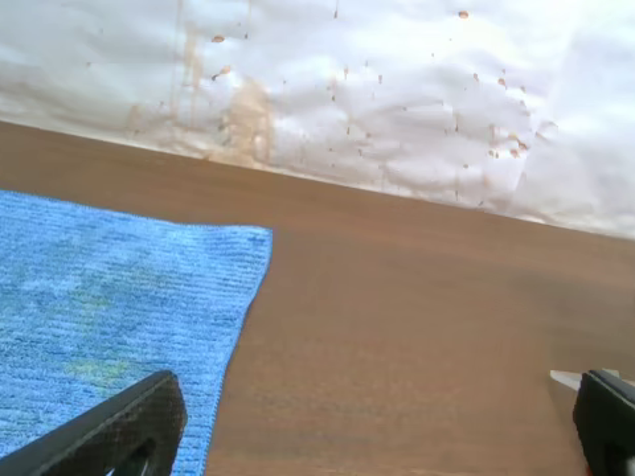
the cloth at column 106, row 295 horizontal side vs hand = left
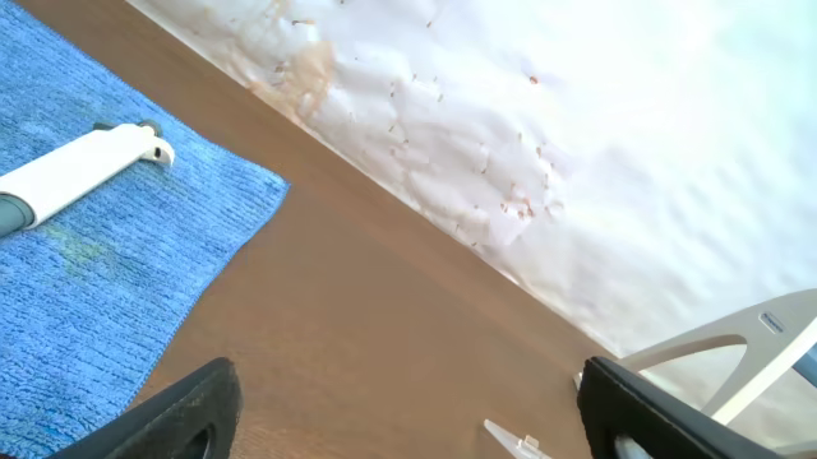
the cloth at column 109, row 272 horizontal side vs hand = left
